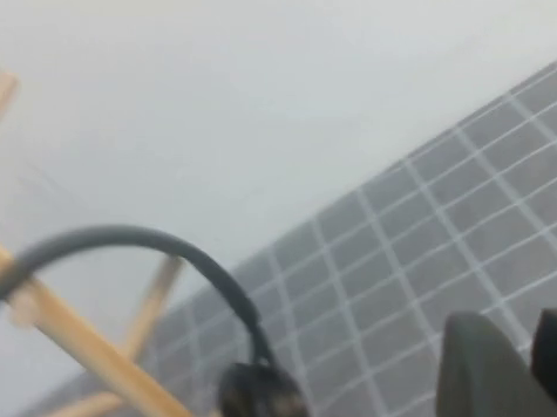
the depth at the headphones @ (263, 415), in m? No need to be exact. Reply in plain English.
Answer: The headphones @ (263, 415) lies at roughly 0.39m from the camera.
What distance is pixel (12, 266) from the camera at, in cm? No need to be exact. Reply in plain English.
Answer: Measured from the camera, pixel (12, 266) is 33cm away.
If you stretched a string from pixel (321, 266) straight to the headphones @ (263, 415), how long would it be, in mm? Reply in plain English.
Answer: A straight line from pixel (321, 266) to the headphones @ (263, 415) would be 221mm long.
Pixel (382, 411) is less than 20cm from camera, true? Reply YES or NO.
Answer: NO
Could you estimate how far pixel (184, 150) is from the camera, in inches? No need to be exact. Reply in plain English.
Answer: From the lens, pixel (184, 150) is about 24in away.
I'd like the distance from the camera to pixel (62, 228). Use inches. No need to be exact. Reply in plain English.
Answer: Pixel (62, 228) lies at roughly 25in from the camera.
